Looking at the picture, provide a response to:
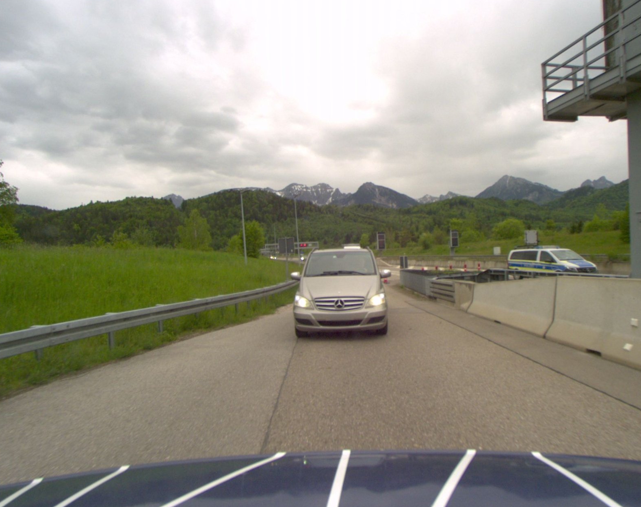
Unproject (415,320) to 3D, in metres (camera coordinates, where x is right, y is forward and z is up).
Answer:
(2.61, 9.72, -1.81)

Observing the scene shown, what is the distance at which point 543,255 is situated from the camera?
1930 cm

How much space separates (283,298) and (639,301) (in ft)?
37.2

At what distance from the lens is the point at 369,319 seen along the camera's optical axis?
6.92 m

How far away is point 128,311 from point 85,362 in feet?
11.3

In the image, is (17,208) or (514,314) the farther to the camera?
(17,208)

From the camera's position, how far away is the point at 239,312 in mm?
11602

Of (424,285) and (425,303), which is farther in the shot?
(424,285)

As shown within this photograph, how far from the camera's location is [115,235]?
3982cm

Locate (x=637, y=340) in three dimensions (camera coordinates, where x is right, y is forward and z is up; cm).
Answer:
(422, 455, -115)

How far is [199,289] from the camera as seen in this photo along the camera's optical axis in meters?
15.0

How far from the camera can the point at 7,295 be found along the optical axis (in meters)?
8.60

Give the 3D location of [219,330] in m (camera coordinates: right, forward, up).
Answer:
(-2.46, 9.40, -1.94)

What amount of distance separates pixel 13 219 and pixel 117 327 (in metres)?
39.3

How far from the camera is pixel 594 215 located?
6650 centimetres

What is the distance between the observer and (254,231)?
183ft

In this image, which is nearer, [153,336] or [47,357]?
[47,357]

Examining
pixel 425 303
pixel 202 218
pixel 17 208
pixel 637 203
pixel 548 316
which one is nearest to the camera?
pixel 548 316

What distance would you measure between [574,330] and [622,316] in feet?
3.44

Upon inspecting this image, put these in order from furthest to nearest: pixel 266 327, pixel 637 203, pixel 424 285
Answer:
pixel 424 285 > pixel 266 327 > pixel 637 203

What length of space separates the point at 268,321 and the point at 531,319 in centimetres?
677

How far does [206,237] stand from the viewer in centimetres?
6310

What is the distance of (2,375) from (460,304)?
10.2 m
